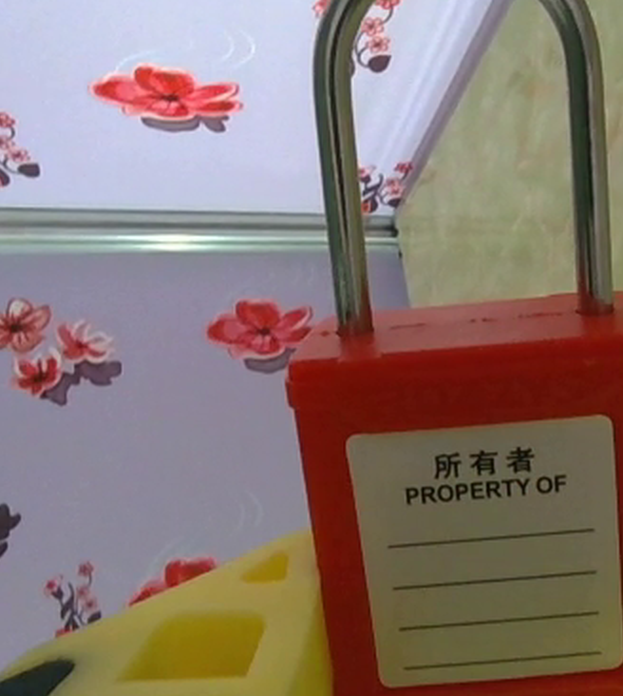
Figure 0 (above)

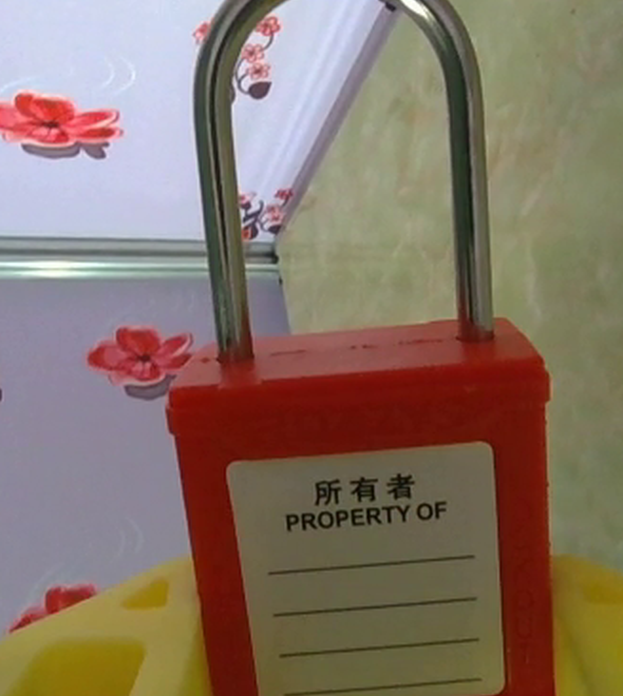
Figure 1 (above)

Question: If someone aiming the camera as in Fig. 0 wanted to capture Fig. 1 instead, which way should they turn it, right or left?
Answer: right

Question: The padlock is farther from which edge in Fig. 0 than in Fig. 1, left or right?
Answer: left

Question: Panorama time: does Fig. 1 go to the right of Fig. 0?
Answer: yes

